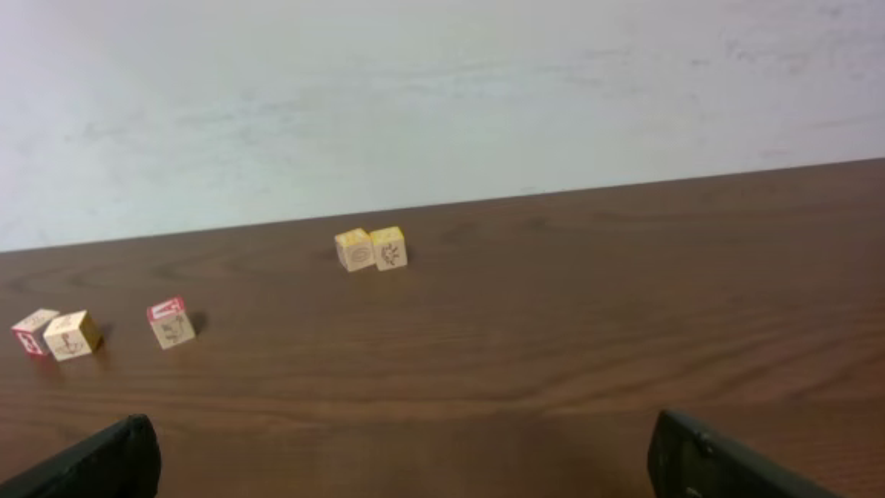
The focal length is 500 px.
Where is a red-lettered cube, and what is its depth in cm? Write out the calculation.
Pixel: (28, 328)
Edges: (28, 353), (38, 310)
Size in the image = √((38 − 28)² + (353 − 310)²) = 44 px
Physical size ≈ 4.0 cm
Depth = focal length × physical size ÷ size in the image = 500 × 4.0 ÷ 44 = 45.5 cm
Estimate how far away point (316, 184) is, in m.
0.60
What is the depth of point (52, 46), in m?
0.55
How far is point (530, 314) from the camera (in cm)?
39.6
